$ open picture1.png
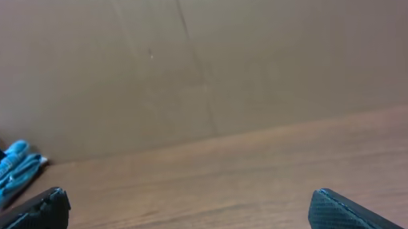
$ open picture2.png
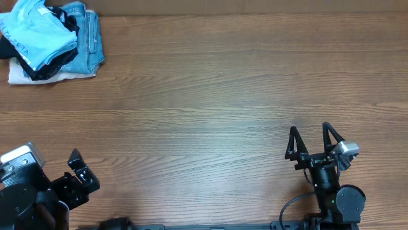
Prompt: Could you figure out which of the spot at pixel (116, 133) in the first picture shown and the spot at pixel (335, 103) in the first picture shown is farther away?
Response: the spot at pixel (116, 133) in the first picture shown

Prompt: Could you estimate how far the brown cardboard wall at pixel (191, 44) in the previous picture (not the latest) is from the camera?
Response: roughly 0.586 m

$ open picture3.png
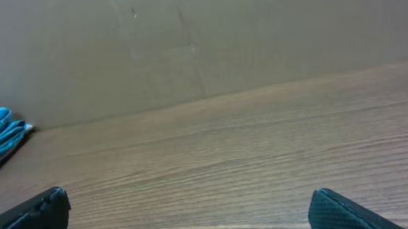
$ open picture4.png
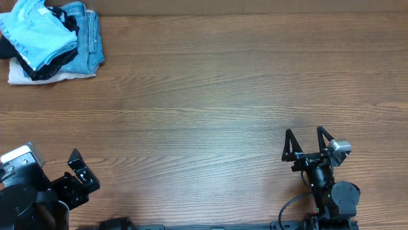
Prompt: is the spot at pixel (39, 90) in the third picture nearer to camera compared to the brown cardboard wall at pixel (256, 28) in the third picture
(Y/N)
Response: N

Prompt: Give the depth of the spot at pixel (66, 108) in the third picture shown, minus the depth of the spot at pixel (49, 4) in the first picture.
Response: 0.118 m

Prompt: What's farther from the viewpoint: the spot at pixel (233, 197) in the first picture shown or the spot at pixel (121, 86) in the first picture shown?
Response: the spot at pixel (121, 86) in the first picture shown

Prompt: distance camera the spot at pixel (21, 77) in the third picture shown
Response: roughly 0.680 m

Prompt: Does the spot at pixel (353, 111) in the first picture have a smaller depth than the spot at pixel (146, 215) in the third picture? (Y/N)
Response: N

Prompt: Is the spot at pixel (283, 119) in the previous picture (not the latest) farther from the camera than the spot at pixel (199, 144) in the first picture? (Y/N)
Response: N

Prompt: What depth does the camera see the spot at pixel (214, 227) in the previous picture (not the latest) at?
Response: roughly 0.312 m

